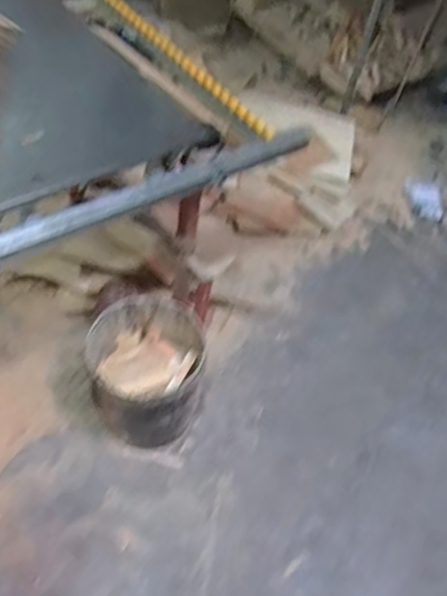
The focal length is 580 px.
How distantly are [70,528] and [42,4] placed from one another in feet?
4.235

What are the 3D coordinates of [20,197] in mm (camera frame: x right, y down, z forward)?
(-386, -192, 1105)

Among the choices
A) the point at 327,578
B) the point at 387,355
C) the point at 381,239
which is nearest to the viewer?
the point at 327,578

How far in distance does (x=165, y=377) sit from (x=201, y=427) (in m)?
0.233

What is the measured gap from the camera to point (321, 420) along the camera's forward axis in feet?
5.275

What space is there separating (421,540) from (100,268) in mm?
1165

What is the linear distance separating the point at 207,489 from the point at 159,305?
48.1 cm

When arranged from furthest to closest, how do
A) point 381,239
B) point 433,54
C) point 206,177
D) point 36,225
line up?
1. point 433,54
2. point 381,239
3. point 206,177
4. point 36,225

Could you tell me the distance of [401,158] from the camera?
7.396ft

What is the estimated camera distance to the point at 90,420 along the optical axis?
155.8 centimetres

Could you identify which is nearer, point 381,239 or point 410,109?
point 381,239

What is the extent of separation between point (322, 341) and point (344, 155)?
80.1 centimetres

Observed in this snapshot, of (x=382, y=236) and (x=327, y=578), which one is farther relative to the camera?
(x=382, y=236)

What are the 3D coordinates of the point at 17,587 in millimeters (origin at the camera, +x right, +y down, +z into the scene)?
(-464, 652, 1320)

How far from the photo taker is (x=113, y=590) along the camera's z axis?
1298 millimetres

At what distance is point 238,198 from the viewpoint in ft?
6.403

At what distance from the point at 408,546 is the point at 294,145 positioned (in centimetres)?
99.9

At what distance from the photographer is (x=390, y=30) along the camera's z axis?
2255 millimetres

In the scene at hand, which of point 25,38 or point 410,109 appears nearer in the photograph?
point 25,38

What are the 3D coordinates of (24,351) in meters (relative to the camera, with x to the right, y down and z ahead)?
(-0.586, 0.156, 1.715)

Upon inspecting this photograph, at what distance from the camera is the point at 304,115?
7.461 ft

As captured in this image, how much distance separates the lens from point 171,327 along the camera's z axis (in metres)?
1.502

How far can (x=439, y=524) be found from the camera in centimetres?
144.0
